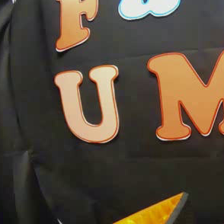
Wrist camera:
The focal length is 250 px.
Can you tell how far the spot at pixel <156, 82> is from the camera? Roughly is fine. About 76 cm.
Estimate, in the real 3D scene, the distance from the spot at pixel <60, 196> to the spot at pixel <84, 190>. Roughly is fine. Just about 16 cm.
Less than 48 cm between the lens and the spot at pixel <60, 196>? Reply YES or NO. NO
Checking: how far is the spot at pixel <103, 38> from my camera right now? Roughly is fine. Its depth is about 85 cm.
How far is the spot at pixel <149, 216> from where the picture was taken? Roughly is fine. Somewhere near 12 cm.
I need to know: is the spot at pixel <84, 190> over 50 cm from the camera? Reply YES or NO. YES
